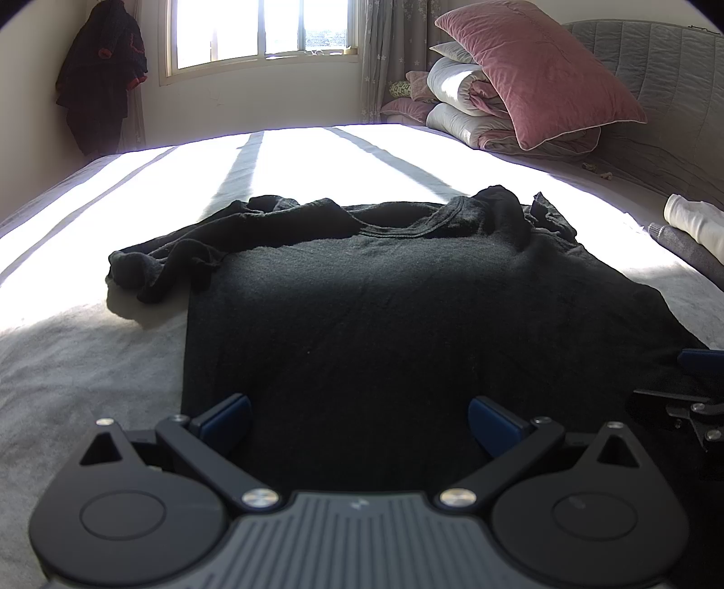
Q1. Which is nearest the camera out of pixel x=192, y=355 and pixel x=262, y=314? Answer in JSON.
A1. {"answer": "pixel x=192, y=355"}

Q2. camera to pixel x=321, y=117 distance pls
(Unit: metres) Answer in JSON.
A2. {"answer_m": 2.059}

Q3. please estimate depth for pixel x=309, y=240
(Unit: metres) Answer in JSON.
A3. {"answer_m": 0.279}

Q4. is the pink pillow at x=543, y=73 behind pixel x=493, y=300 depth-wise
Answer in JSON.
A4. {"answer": true}

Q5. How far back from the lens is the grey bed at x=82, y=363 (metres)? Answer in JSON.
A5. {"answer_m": 0.154}

